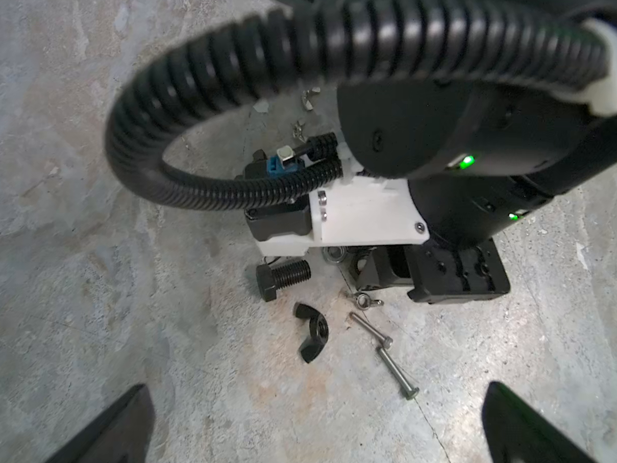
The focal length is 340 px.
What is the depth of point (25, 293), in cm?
26.4
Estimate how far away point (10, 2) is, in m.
0.364
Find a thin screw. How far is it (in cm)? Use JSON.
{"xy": [409, 389], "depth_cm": 25.1}
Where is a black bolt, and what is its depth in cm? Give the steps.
Position in the image: (276, 278)
Endpoints: (257, 283), (310, 277)
Size in pixels = sqrt((310 - 257)**2 + (283 - 277)**2) = 53 px
Actual size ~ 4.1 cm
Depth = focal length * actual size / size in pixels = 340 * 4.1 / 53 = 26.3 cm
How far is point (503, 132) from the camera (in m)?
0.086
